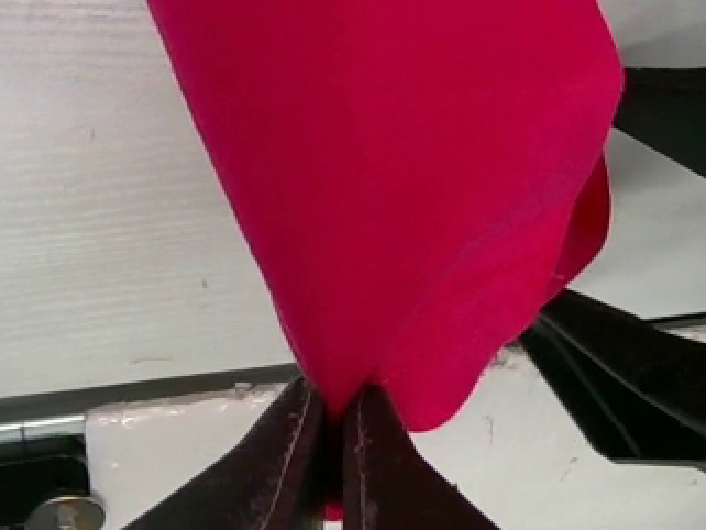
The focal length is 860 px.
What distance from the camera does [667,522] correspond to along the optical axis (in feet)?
1.58

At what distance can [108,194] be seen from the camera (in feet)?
0.86

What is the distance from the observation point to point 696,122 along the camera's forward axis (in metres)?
0.26

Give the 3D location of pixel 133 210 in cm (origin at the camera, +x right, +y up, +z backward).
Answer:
(-6.7, 1.7, -26.6)

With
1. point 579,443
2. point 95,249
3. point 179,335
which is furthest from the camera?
point 579,443

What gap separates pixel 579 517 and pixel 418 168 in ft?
1.15

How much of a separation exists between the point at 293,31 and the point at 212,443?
8.51 inches

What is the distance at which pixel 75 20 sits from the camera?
0.749ft

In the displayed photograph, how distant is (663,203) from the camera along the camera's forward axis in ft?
1.09

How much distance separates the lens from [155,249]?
27.7cm

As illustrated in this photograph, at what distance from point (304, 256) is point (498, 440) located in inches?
10.75

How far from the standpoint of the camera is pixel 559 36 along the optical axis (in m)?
0.18

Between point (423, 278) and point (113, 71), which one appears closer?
point (423, 278)

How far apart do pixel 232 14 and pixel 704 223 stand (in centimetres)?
25.6

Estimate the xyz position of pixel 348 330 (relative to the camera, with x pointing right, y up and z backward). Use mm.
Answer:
(-1, -11, -139)

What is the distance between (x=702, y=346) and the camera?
8.02 inches

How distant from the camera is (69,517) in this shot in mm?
339

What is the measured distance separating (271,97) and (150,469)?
0.22 metres

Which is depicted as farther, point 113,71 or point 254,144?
point 113,71

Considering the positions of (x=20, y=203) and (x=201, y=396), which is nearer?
(x=20, y=203)

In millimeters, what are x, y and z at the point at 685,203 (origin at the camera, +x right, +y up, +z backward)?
(131, 24, -337)

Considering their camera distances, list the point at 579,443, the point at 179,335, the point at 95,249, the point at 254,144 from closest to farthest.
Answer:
the point at 254,144 < the point at 95,249 < the point at 179,335 < the point at 579,443

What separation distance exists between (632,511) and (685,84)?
0.29 m
